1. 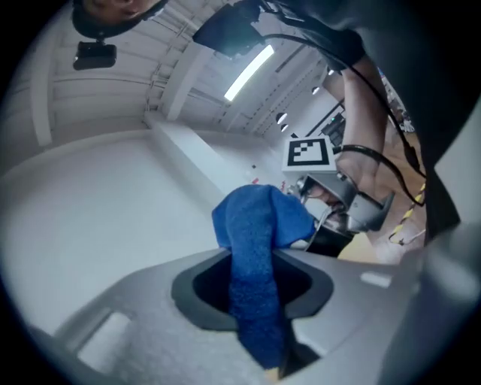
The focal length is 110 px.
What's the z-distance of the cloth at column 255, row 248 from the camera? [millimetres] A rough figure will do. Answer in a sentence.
The range from the camera to the cloth at column 255, row 248 is 88 mm.
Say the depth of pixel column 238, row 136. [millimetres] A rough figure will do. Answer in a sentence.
The depth of pixel column 238, row 136 is 3643 mm.
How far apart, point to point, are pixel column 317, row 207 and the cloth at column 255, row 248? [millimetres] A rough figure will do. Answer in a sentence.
Pixel column 317, row 207 and the cloth at column 255, row 248 are 80 mm apart.
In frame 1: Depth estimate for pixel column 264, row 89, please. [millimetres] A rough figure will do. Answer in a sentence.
The scene depth at pixel column 264, row 89 is 2664 mm.
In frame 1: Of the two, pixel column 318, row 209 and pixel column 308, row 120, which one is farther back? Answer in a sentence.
Measured from the camera, the farther of pixel column 318, row 209 and pixel column 308, row 120 is pixel column 308, row 120.
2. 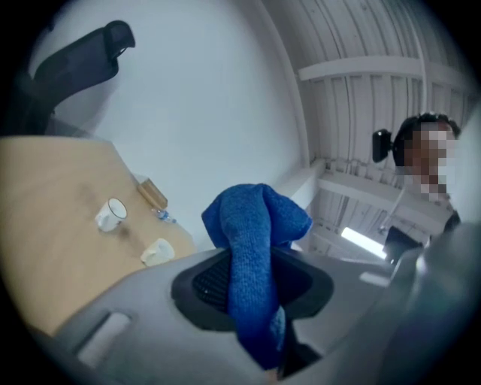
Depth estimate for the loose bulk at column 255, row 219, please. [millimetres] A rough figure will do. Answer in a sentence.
The range from the camera to the loose bulk at column 255, row 219 is 98 mm.
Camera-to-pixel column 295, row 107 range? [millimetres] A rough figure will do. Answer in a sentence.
In this image, the depth of pixel column 295, row 107 is roughly 1144 mm.
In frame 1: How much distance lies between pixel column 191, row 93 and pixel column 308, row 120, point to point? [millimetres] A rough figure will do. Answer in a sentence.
A string stretched from pixel column 191, row 93 to pixel column 308, row 120 would measure 4147 mm.
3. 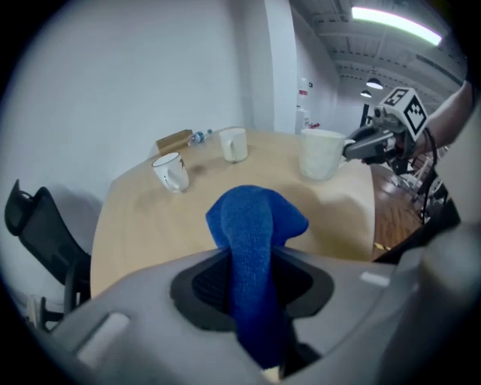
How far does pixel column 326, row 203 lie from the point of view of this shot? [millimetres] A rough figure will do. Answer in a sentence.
The range from the camera to pixel column 326, row 203 is 208 mm.
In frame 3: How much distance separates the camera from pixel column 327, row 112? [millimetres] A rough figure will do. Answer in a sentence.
Pixel column 327, row 112 is at a depth of 2681 mm.
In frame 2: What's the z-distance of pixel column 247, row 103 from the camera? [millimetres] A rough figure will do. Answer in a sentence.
From where the picture was taken, pixel column 247, row 103 is about 870 mm away.
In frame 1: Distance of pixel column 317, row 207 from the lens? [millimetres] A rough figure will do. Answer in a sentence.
The distance between the lens and pixel column 317, row 207 is 110 mm.
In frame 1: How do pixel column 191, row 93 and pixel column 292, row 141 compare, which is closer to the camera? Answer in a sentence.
Of the two, pixel column 191, row 93 and pixel column 292, row 141, the one nearest the camera is pixel column 292, row 141.
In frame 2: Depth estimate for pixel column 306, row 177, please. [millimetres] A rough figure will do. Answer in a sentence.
Relative to the camera, pixel column 306, row 177 sits at a depth of 1463 mm.
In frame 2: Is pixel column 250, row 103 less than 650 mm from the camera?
No
